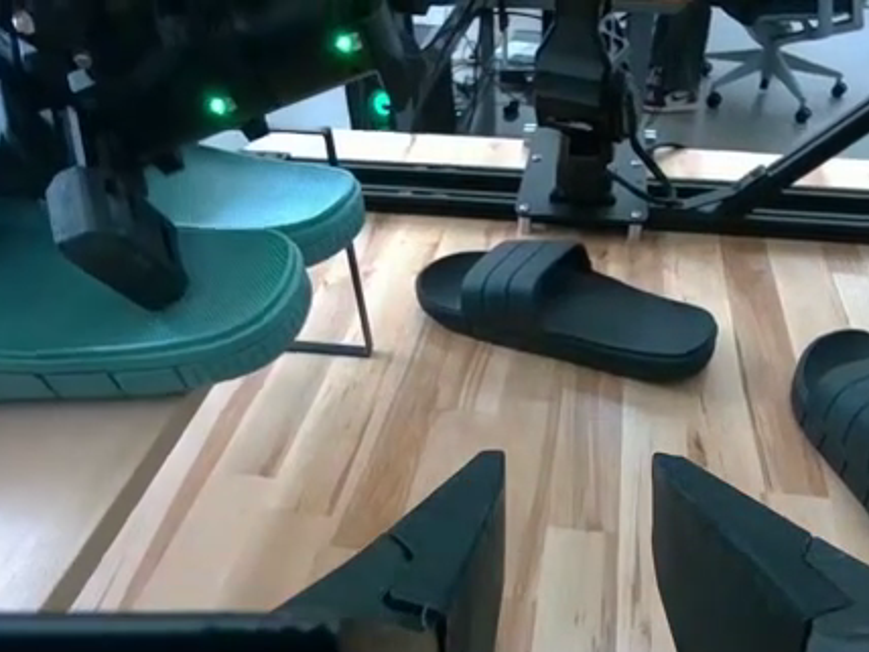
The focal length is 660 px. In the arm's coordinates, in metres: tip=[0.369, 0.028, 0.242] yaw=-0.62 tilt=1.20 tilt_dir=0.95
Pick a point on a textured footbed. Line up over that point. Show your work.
Textured footbed: at (3, 328)
Spot straight below the gripper: below the image
Error right in the image ≈ -0.227 m
Error up in the image ≈ 0.145 m
Image right, in the arm's axes = (cos(yaw), sin(yaw)) = (cos(-0.62), sin(-0.62)) = (0.814, -0.581)
Image up, in the arm's axes = (-sin(yaw), cos(yaw)) = (0.581, 0.814)
Move = error right × image right + error up × image up = -0.227 × (0.814, -0.581) + 0.145 × (0.581, 0.814) = (-0.101, 0.250) m
Target = tip + move = (0.369, 0.028) + (-0.101, 0.250) = (0.268, 0.278) m
Distance to move = √((-0.101)² + 0.250²) = 0.270 m
Lined up before moving (within 0.02 m)? 0.270 ≥ 0.02, so no
